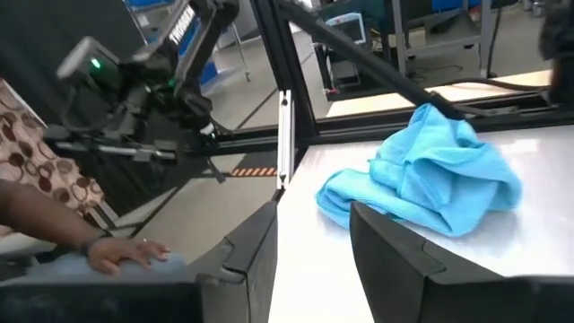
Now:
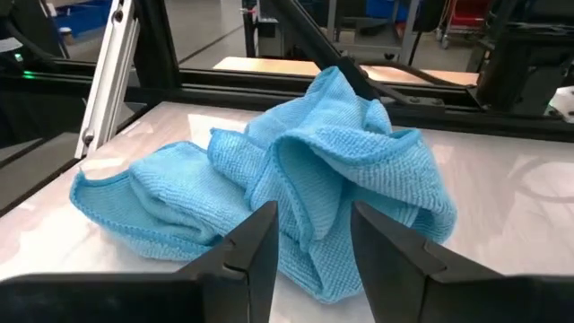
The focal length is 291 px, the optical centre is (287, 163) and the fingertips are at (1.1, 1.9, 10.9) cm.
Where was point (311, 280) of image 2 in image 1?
[443, 226]
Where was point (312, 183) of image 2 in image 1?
[435, 178]
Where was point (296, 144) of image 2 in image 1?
[422, 160]
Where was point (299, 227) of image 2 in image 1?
[432, 202]
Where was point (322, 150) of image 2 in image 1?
[438, 161]
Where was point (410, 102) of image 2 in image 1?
[488, 114]
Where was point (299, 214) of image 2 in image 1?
[431, 196]
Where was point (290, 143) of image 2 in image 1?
[418, 160]
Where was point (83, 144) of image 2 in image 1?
[280, 179]
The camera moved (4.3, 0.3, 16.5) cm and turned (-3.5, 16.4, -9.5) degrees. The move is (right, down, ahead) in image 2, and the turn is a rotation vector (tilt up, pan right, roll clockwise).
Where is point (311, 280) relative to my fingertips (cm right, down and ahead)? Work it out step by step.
Same point in image 1: (443, 226)
Lens distortion: small
Without the rotation = (443, 226) rotated by (3.5, -16.4, 9.5) degrees = (337, 218)
Shift in y = 218 − 280 = -62 px
Pixels from centre = 218 − 163 = 55 px
Depth = (focal length × move down − pixels from centre × move ahead) ÷ shift = (291 × 0.3 − 55 × 16.5) ÷ (-62) = (87.3 − 907.5) ÷ (-62) = -820.2 ÷ (-62) = 13.2 cm
Right of the camera = (x − centre x) × depth ÷ focal length = (311 − 287) × 13.2 ÷ 291 = 1.1 cm
Down from the camera = (y − centre y) × depth ÷ focal length = (280 − 163) × 13.2 ÷ 291 = 5.3 cm
From the fingertips = (right, down, depth) − fingertips = (1.1, 5.3, 13.2) − (1.1, 1.9, 10.9) = (0.0, 3.4, 2.3) cm
Between the fingers? no
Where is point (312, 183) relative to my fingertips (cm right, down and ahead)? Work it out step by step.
Same point in image 1: (435, 178)
Lens distortion: small
Without the rotation = (435, 178) rotated by (3.5, -16.4, 9.5) degrees = (339, 175)
Shift in x = 339 − 312 = 27 px
Pixels from centre = 339 − 287 = 52 px
Depth = (focal length × move right − pixels from centre × move ahead) ÷ shift = (291 × 4.3 − 52 × 16.5) ÷ 27 = (1251.3 − 858) ÷ 27 = 393.3 ÷ 27 = 14.6 cm
Right of the camera = (x − centre x) × depth ÷ focal length = (312 − 287) × 14.6 ÷ 291 = 1.3 cm
Down from the camera = (y − centre y) × depth ÷ focal length = (183 − 163) × 14.6 ÷ 291 = 1.0 cm
From the fingertips = (right, down, depth) − fingertips = (1.3, 1.0, 14.6) − (1.1, 1.9, 10.9) = (0.2, -0.9, 3.7) cm
Between the fingers? no
